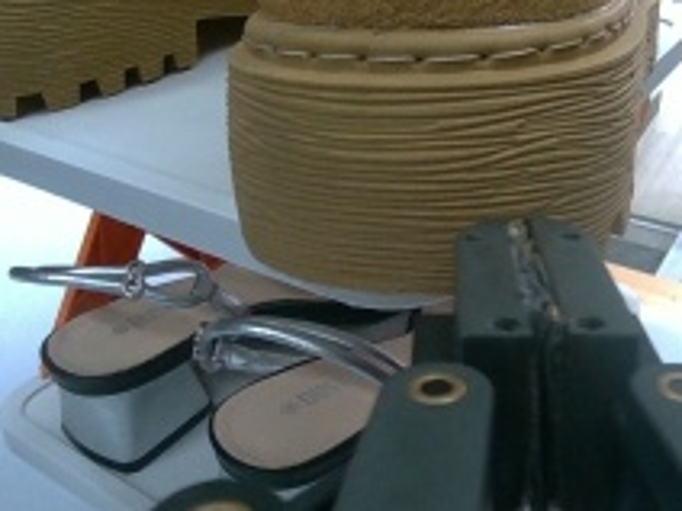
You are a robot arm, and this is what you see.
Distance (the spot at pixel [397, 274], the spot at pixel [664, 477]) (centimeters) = 7
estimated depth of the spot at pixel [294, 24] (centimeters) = 12
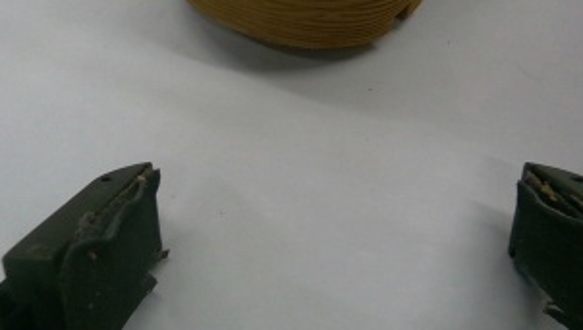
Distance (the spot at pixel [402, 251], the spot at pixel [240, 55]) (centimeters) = 8
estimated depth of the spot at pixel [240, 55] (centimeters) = 13
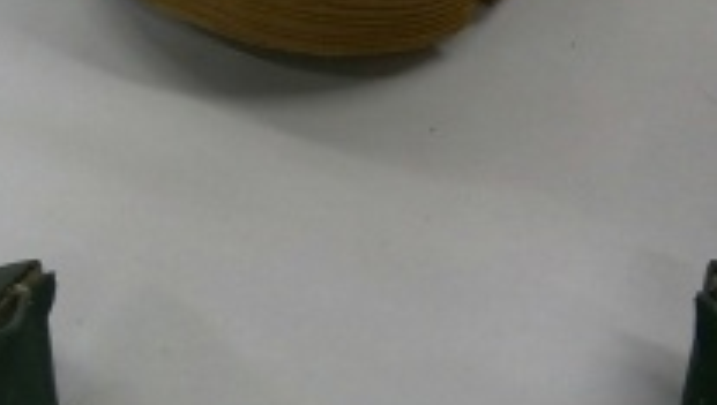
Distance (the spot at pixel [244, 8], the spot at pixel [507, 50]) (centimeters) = 5
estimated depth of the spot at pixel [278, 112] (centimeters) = 13
